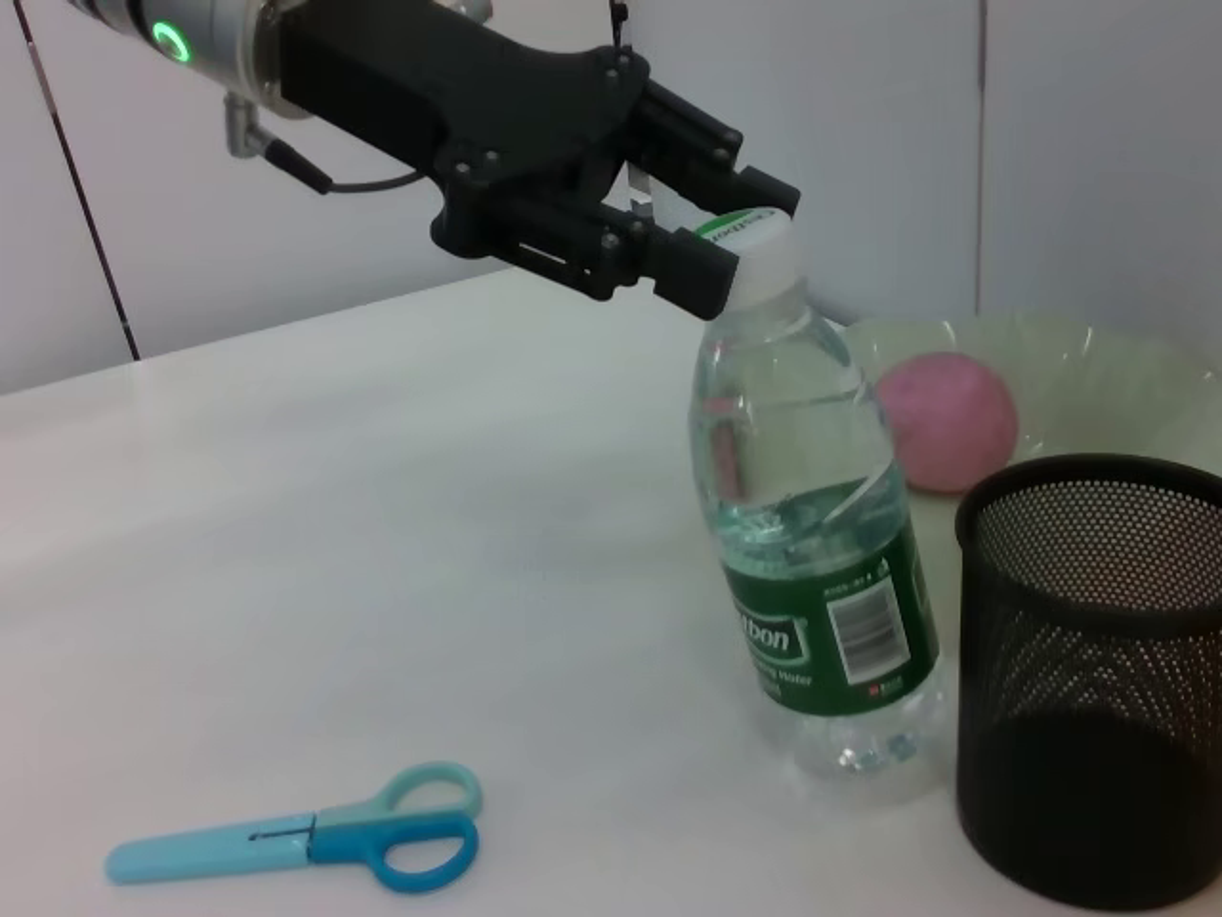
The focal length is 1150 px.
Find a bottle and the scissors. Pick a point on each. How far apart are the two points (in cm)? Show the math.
Bottle: pixel (799, 482), depth ≈ 33.9 cm
Scissors: pixel (358, 831), depth ≈ 38.2 cm
Offset in the image plane ≈ 18.0 cm
Depth offset = 38.2 - 33.9 = 4.3 cm
Distance = √(offset in the image plane² + depth offset²) = √(18.0² + 4.3²) = 18.5 cm
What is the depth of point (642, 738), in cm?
41.9
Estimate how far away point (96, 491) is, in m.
0.65
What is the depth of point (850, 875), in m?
0.35
